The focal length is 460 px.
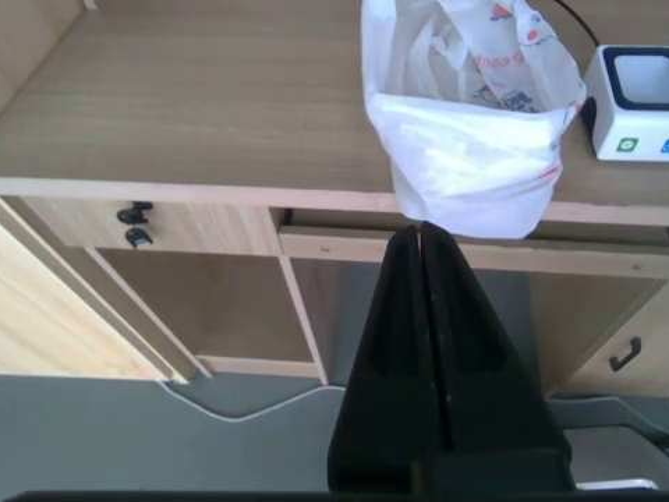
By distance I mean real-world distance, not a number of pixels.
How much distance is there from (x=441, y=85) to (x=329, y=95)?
13.3 centimetres

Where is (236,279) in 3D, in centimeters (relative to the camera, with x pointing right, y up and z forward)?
(-22.9, -6.8, 110.8)

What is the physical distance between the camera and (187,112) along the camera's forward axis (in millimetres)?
553

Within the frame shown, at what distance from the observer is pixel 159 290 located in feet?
2.781

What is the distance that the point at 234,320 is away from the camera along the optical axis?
41.33 inches

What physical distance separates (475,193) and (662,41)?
1.485 feet

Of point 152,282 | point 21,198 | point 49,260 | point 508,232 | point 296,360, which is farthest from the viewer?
point 296,360

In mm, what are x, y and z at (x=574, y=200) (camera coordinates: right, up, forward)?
(239, 50, 445)

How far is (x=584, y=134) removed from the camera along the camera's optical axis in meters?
0.497

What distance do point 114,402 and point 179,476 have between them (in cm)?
24.2

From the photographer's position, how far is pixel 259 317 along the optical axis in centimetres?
105.2

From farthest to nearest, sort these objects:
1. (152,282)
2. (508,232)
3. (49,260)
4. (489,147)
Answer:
1. (152,282)
2. (49,260)
3. (508,232)
4. (489,147)

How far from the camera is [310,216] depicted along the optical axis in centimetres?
57.3

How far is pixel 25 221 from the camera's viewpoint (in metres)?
0.603

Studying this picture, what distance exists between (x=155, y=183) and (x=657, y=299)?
64.4 centimetres

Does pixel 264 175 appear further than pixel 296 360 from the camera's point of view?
No

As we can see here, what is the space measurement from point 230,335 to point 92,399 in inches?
14.88

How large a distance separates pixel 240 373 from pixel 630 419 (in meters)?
0.889

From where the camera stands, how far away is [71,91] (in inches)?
23.13

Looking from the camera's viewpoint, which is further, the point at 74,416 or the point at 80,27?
the point at 74,416

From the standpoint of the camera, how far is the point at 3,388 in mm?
1152

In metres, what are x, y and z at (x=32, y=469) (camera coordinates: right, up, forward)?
(-0.643, -0.467, 1.036)
